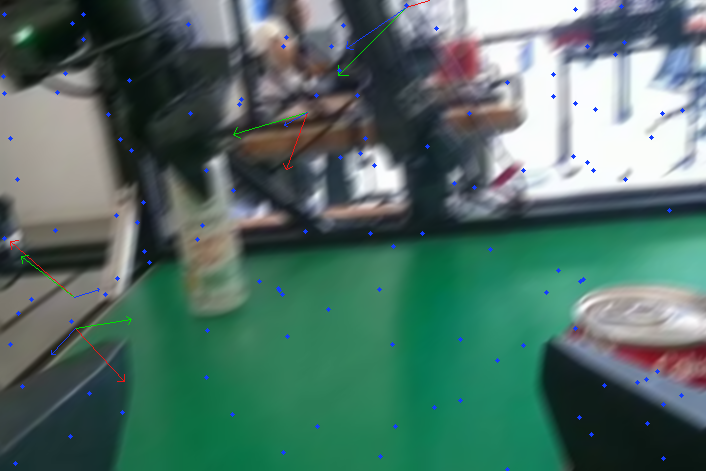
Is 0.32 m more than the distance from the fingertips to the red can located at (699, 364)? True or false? true
